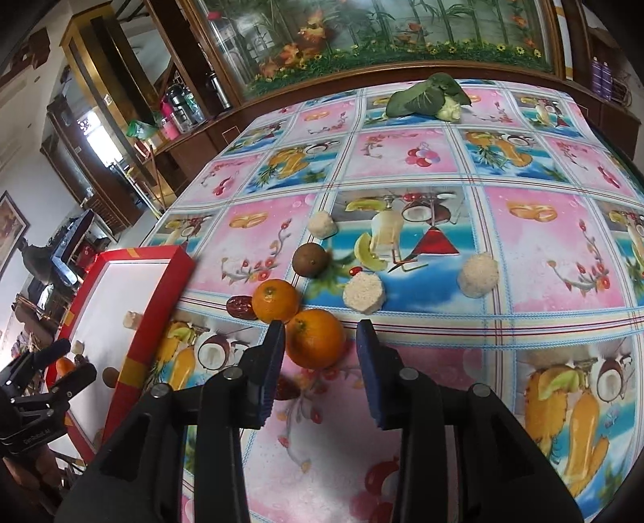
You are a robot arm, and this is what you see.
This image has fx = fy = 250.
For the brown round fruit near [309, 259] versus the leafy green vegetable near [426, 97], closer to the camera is the brown round fruit.
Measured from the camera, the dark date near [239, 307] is 17.1 centimeters away.
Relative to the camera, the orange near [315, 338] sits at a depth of 12.3 centimeters.
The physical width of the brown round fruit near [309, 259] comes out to 2.6 centimeters.
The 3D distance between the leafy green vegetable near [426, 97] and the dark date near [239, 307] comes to 36.8 centimeters.
